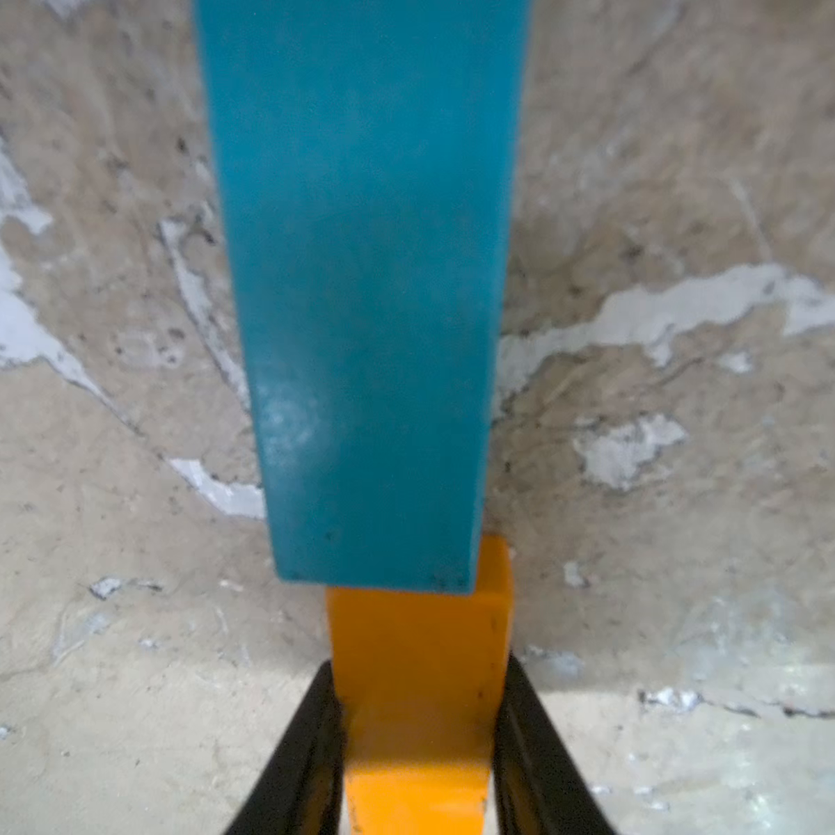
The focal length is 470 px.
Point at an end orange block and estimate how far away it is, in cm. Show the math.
Pixel: (419, 627)
Endpoints: (337, 697), (503, 683)
Apparent size = √((503 - 337)² + (697 - 683)²) = 167 px
True size ≈ 2.8 cm
Distance = focal length · true size / apparent size = 470 · 2.8 / 167 = 7.9 cm
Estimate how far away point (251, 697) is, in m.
0.106
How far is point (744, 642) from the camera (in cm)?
8.7
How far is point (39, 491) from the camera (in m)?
0.085
